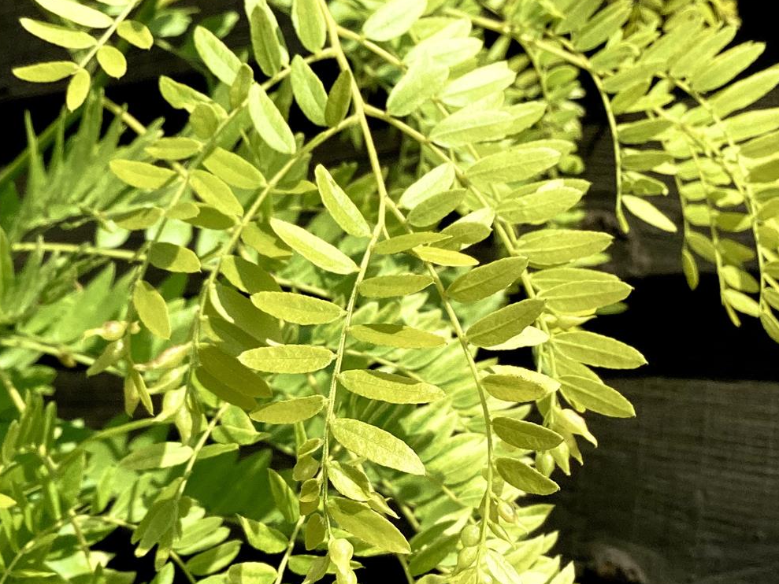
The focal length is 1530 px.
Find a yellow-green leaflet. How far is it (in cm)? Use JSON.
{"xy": [376, 445], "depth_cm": 42.7}
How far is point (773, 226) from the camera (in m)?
0.555
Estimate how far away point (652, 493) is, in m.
0.684
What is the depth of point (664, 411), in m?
0.689
